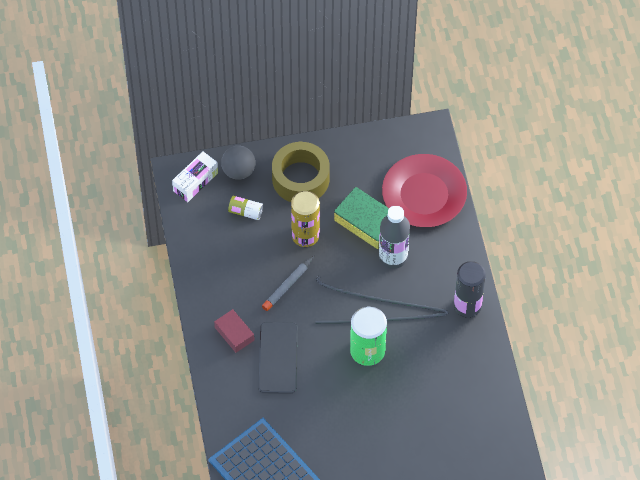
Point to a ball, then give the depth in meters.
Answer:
(238,162), 4.617 meters

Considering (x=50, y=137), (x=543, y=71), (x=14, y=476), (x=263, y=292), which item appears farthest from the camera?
(x=543, y=71)

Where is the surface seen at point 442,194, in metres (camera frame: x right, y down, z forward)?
(0.239, -0.089, 4.650)

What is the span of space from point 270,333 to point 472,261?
407 mm

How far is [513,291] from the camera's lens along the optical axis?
560.6 centimetres

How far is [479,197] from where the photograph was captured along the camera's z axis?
5.73m

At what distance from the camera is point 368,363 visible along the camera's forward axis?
446.0 cm

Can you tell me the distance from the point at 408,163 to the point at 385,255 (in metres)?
0.23

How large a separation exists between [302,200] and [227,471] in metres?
0.54

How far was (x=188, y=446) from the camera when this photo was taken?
541.1 cm

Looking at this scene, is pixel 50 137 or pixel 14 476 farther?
pixel 14 476

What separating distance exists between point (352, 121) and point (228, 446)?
119.2cm

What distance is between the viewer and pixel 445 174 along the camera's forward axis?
4.67 metres

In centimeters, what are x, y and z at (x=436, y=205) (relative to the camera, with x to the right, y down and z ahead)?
(22.7, -6.7, 463.8)

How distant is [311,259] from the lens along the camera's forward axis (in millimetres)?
4572

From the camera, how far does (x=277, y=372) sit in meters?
4.46

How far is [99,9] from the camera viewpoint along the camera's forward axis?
6.00 meters

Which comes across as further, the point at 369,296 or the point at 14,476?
the point at 14,476
